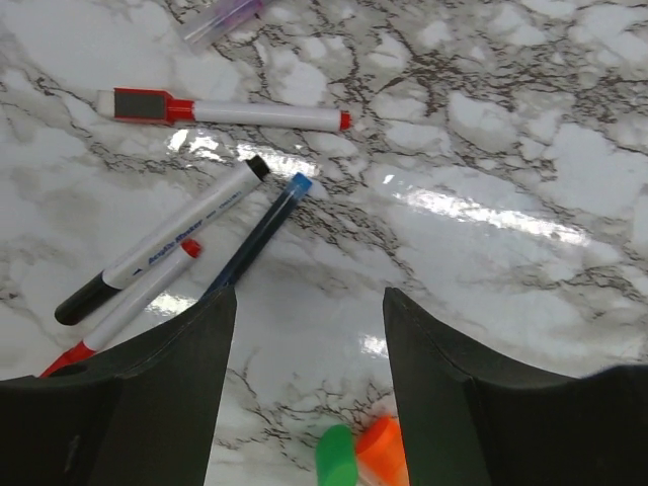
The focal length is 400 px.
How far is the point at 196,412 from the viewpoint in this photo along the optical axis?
10.4cm

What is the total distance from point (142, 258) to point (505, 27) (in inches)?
8.24

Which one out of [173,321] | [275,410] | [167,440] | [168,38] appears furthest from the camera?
[275,410]

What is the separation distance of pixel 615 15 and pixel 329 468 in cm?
26.1

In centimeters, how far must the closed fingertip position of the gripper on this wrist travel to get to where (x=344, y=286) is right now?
5.6

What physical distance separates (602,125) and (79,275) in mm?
274

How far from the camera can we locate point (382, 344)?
208 mm

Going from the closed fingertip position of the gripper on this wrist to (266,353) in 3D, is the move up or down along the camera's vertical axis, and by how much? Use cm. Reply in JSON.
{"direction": "down", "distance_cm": 3.6}

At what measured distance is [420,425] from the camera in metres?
0.091

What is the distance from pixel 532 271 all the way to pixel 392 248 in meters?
0.077

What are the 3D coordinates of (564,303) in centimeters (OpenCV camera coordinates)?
(12.8, 3.0, 21.2)

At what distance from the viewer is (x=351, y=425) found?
8.35 inches

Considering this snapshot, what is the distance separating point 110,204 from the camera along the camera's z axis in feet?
0.622

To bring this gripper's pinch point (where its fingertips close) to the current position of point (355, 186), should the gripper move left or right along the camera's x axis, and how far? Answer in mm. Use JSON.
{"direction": "right", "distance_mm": 21}

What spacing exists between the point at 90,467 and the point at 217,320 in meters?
0.062

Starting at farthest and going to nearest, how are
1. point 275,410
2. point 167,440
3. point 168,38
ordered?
1. point 275,410
2. point 168,38
3. point 167,440

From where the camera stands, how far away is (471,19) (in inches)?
7.50

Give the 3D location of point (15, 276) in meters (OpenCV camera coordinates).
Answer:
(-0.151, 0.014, 0.191)

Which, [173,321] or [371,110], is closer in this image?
[173,321]

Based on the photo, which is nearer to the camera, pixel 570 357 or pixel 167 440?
pixel 167 440

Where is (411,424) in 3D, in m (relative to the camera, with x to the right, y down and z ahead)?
(0.022, 0.045, 0.101)

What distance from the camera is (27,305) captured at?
19.3 cm

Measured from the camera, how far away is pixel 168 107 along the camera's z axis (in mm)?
177

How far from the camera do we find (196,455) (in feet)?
0.339

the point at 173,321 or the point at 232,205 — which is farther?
the point at 232,205

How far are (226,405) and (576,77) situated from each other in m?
0.245

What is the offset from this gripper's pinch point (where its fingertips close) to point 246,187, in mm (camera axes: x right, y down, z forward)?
(-31, -47, 37)
